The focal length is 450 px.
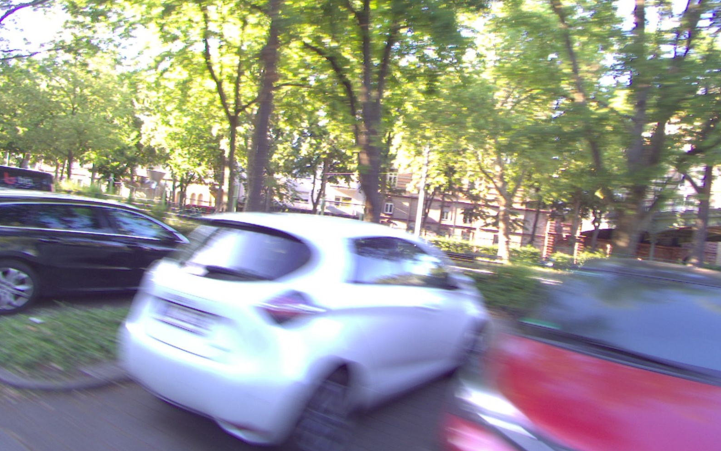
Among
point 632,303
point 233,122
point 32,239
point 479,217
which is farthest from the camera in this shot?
point 479,217

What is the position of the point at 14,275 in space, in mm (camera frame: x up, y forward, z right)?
(-586, 5666, -4218)

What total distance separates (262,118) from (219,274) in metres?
3.96

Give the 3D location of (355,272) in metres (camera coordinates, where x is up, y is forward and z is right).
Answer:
(-0.32, 3.14, -0.04)

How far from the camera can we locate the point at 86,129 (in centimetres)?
2784

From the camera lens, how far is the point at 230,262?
122 inches

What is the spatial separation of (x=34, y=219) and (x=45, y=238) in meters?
0.27

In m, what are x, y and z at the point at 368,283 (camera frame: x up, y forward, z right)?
(-0.41, 3.27, 0.06)

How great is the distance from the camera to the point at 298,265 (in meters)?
2.89

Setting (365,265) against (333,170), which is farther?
(333,170)

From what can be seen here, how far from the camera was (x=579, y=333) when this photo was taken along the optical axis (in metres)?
2.92

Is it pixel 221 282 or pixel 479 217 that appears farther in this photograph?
pixel 479 217

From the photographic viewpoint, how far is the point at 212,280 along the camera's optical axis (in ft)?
9.43

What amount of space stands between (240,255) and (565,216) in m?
49.2

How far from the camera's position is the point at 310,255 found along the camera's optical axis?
295 centimetres

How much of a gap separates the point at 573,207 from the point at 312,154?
27.3 m

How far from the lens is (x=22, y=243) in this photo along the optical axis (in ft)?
18.5

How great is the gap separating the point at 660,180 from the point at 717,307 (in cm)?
1064

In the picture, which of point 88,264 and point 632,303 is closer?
point 632,303

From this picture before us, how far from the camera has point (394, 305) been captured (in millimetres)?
3426

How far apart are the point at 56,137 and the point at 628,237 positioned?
104ft

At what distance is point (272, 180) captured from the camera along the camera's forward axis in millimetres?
6665

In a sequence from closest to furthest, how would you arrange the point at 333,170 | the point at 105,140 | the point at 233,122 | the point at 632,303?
the point at 632,303, the point at 233,122, the point at 105,140, the point at 333,170
